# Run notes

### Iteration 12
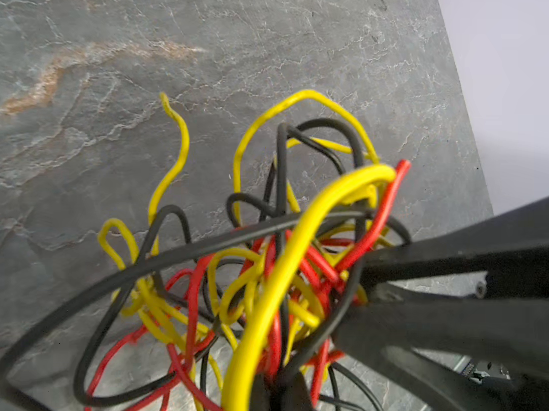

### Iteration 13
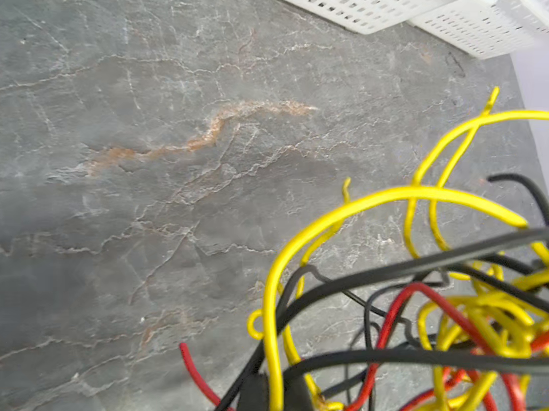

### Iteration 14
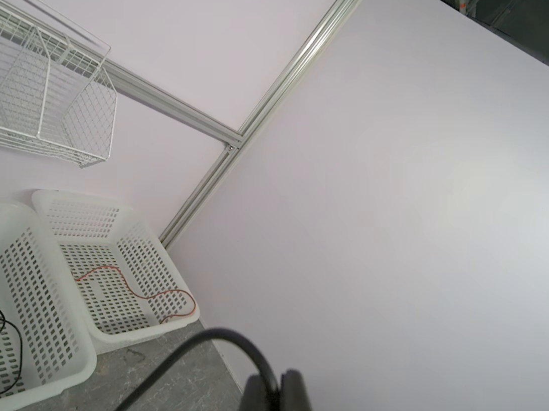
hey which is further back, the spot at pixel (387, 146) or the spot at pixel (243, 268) spot at pixel (243, 268)
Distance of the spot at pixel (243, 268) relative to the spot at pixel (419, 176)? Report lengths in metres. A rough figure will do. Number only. 0.49
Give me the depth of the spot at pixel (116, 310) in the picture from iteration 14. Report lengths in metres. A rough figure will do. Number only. 0.72
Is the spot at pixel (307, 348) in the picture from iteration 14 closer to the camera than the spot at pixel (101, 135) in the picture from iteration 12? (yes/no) no
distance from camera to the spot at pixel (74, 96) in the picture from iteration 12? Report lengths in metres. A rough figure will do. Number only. 0.17
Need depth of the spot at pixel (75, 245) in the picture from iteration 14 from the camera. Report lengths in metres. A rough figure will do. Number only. 0.77
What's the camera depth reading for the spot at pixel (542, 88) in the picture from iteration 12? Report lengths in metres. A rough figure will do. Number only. 0.54
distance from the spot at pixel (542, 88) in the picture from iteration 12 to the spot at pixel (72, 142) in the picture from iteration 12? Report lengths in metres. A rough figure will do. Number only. 0.65
